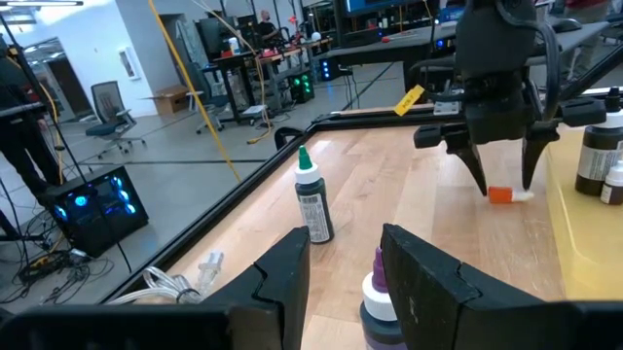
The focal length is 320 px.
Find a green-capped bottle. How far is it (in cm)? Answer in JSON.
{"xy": [311, 198], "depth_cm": 35.9}
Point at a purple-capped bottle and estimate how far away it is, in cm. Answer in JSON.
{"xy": [375, 296], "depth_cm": 21.2}
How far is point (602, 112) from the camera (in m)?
0.299
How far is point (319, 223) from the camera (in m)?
0.375
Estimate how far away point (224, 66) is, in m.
3.872
